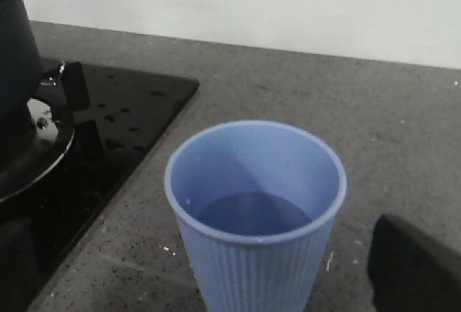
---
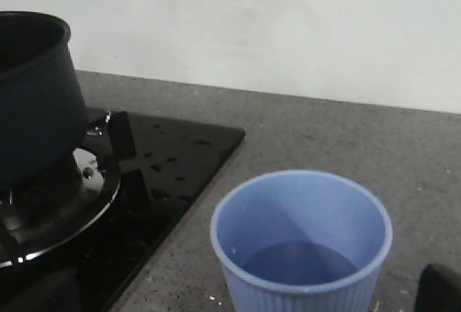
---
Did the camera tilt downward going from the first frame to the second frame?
no

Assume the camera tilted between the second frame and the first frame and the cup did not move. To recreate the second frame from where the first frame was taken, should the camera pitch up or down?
up

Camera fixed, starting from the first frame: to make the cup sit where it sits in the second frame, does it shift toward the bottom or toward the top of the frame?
toward the bottom

